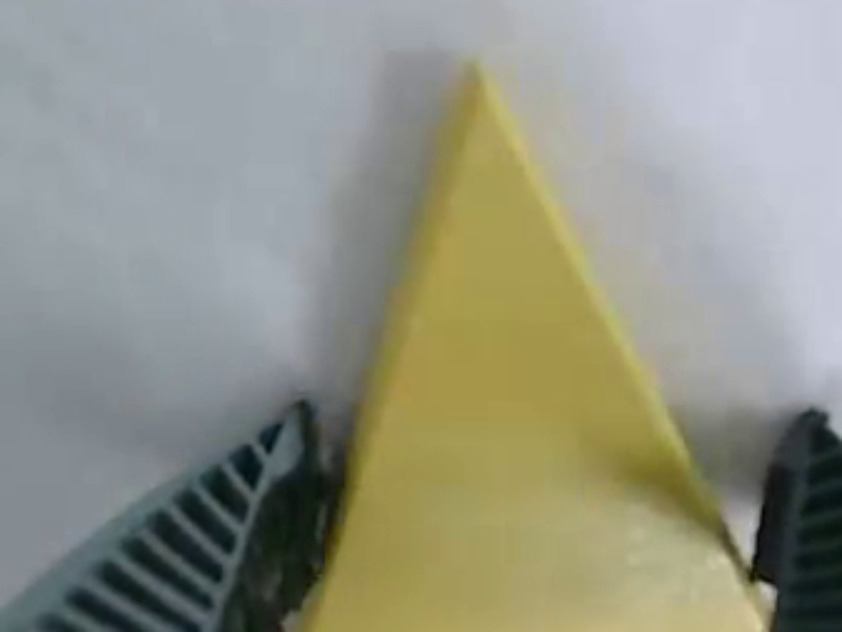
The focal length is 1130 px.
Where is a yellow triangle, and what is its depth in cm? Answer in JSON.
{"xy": [530, 580], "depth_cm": 12.8}
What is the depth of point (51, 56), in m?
0.109
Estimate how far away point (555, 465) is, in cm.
12.2
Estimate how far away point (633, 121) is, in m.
0.111
